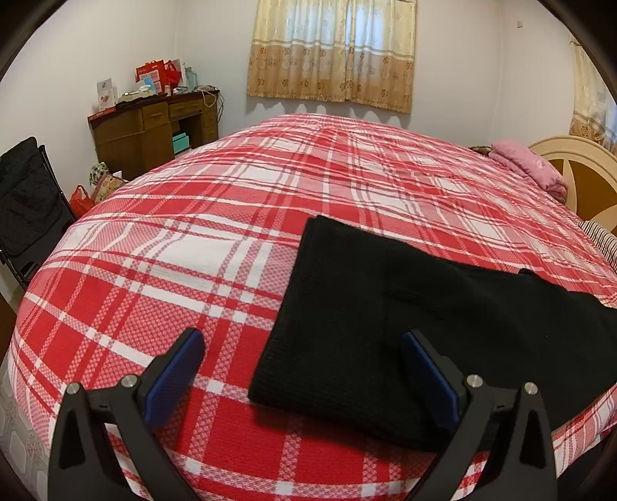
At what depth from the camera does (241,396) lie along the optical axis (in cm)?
8.7

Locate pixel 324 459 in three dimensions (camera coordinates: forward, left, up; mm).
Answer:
(70, -10, -78)

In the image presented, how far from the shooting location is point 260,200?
21.6cm

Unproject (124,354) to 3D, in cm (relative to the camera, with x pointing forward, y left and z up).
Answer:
(8.7, 8.7, -4.5)

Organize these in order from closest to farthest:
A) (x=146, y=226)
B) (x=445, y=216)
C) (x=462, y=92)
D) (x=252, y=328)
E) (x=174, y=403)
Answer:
(x=174, y=403) → (x=252, y=328) → (x=146, y=226) → (x=445, y=216) → (x=462, y=92)

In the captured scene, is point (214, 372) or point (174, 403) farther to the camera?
point (214, 372)

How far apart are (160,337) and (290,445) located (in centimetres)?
7.9

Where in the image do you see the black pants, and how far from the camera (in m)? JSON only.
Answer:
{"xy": [386, 328], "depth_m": 0.112}

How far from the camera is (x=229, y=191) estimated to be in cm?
22.7

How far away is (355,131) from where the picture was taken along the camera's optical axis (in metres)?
0.683

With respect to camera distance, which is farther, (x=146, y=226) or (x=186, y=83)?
(x=186, y=83)

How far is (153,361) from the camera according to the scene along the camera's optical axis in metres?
0.074

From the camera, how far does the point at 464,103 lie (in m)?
1.428

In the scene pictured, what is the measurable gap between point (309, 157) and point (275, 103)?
6.393ft

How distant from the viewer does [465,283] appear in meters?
0.131

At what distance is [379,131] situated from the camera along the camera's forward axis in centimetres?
76.7

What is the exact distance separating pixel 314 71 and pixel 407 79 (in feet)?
2.691

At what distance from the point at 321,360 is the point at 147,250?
5.39 inches
